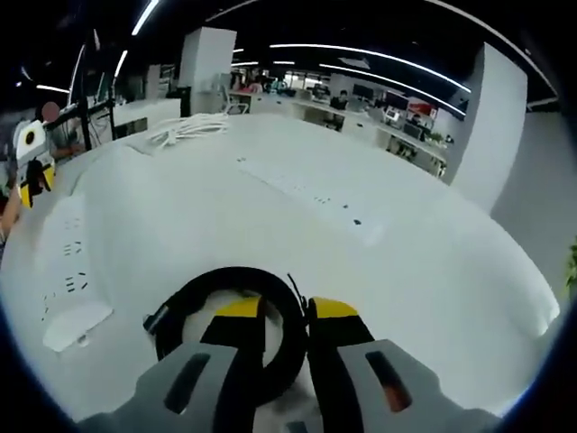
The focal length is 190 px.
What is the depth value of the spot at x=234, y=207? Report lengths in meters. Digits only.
0.224
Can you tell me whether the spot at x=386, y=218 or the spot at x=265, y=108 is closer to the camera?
spot at x=386, y=218
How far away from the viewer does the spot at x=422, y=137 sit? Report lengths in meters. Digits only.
2.463
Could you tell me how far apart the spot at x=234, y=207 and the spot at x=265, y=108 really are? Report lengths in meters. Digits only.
2.658
